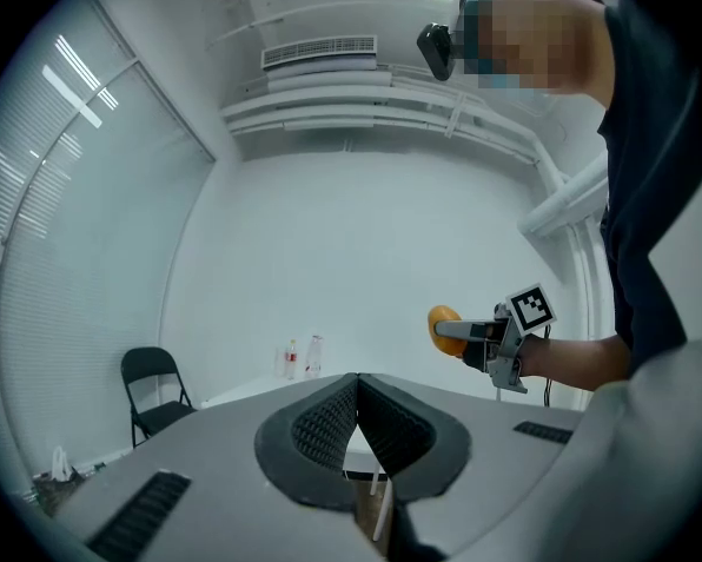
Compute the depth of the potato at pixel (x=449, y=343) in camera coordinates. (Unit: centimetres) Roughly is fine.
26 centimetres.

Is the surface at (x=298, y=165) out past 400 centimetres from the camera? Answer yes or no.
No.

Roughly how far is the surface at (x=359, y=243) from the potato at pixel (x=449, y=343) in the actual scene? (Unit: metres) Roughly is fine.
1.07 metres.

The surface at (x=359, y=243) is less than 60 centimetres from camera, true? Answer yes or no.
No.

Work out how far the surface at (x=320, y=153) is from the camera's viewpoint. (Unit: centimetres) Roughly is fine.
157 centimetres.

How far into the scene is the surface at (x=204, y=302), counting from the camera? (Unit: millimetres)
1224 millimetres.

